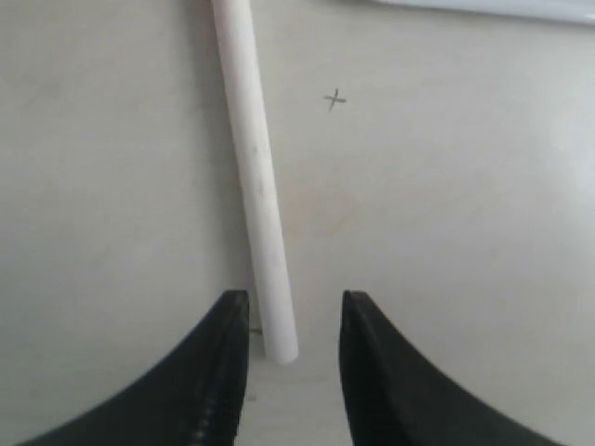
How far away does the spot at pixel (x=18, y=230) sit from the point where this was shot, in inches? 7.0 inches.
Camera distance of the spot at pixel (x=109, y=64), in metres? 0.171 metres.
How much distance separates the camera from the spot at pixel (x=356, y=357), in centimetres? 9.8 centimetres.
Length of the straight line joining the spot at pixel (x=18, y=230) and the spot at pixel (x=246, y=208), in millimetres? 87 millimetres.
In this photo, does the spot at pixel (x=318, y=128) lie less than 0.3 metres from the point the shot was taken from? Yes.
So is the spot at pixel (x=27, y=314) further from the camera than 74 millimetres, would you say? Yes.
